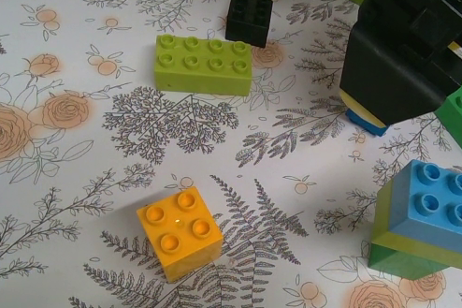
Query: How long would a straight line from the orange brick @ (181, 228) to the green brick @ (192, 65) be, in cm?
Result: About 12 cm.
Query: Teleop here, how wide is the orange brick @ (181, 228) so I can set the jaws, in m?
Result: Best guess: 0.03 m.
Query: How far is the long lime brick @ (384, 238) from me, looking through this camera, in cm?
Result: The camera is 18 cm from the long lime brick @ (384, 238).
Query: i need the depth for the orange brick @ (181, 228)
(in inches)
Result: That's 7 in.
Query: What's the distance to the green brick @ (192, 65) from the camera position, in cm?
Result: It's 24 cm away.
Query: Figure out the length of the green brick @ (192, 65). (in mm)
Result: It comes to about 63 mm.
